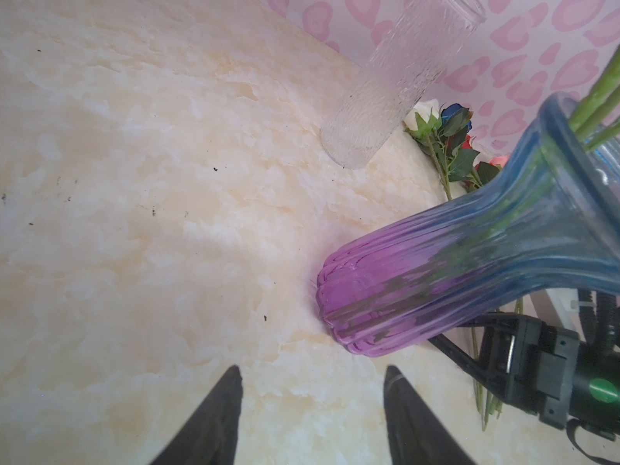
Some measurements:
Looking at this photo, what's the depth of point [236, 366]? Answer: about 21.5 centimetres
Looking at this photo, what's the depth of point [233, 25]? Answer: about 39.2 centimetres
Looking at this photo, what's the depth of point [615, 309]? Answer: about 19.8 centimetres
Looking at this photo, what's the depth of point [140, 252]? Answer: about 21.7 centimetres
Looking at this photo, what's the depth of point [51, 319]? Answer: about 17.7 centimetres
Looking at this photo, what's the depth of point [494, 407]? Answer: about 31.4 centimetres
